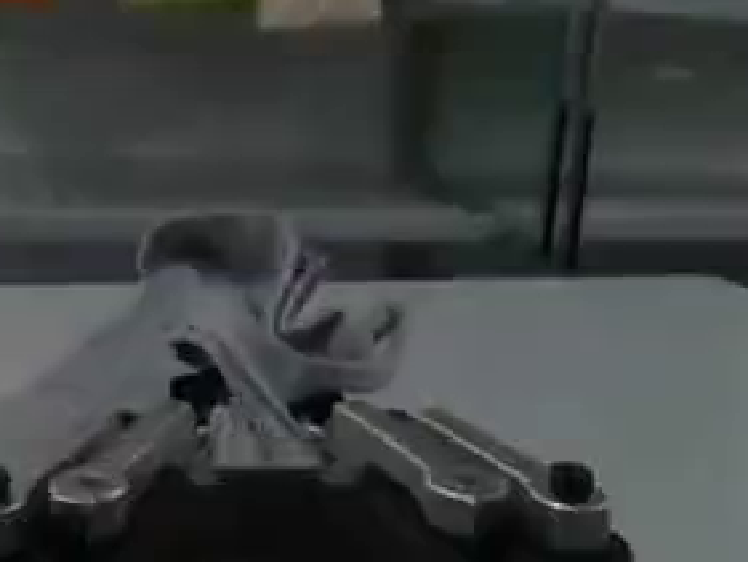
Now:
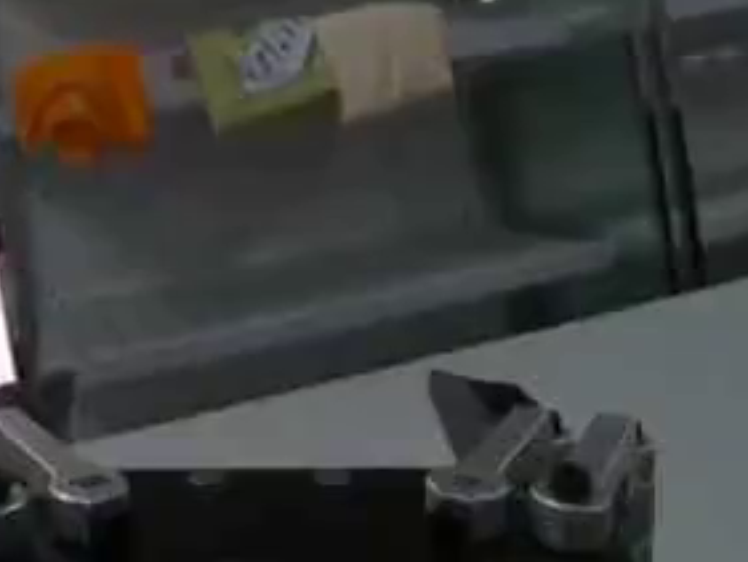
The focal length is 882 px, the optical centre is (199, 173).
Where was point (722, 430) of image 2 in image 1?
[484, 416]
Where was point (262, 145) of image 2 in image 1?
[180, 39]
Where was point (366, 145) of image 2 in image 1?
[284, 65]
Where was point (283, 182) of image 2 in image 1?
[193, 82]
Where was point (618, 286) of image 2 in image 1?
[490, 262]
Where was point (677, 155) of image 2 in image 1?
[578, 146]
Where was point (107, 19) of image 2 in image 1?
out of view
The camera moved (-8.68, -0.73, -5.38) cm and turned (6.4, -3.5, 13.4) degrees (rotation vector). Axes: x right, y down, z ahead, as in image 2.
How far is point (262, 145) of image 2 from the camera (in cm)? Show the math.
In image 1: (180, 39)
Lens distortion: small
Corrected for the turn = (180, 39) rotated by (-6.4, 3.5, -13.4) degrees = (215, 139)
Disparity in x = 215 - 262 = -47 px
Pixels from centre = 215 - 199 = 16 px
Depth = (focal length · move right - pixels from centre · move ahead) / disparity = (882 · (-8.68) - 16 · (-5.38)) / (-47) = (-7655.76 - (-86.08)) / (-47) = -7569.68 / (-47) = 161.1 cm
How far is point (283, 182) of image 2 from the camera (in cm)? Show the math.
In image 1: (193, 82)
Lens distortion: small
Corrected for the turn = (193, 82) rotated by (-6.4, 3.5, -13.4) degrees = (237, 178)
Disparity in x = 237 - 283 = -46 px
Pixels from centre = 237 - 199 = 38 px
Depth = (focal length · move right - pixels from centre · move ahead) / disparity = (882 · (-8.68) - 38 · (-5.38)) / (-46) = (-7655.76 - (-204.44)) / (-46) = -7451.32 / (-46) = 162.0 cm
